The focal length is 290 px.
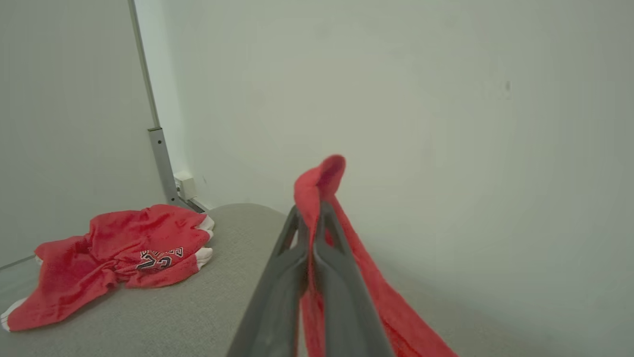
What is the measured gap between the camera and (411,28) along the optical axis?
429 mm

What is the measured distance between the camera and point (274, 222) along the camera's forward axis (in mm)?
528

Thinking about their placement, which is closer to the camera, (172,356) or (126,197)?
(172,356)

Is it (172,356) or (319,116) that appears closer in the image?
(172,356)

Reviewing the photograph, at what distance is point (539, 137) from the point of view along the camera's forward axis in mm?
350

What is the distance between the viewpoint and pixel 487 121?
38.7 cm

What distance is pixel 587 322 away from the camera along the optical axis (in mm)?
352

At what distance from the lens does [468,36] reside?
381mm

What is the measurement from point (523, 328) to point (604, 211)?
0.21m

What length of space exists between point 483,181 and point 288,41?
1.461ft

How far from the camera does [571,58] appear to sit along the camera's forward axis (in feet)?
1.03

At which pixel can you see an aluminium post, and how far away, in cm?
(157,145), 97.8 cm

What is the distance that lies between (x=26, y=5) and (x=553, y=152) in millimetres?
1105

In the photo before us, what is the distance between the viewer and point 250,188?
84.3cm

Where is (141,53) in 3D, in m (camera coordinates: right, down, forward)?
(-0.522, -0.371, 0.897)

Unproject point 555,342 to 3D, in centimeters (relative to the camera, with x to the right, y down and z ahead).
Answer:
(34.9, 23.8, 38.5)

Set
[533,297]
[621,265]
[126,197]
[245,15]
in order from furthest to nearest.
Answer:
1. [126,197]
2. [245,15]
3. [533,297]
4. [621,265]

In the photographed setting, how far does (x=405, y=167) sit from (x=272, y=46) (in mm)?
383
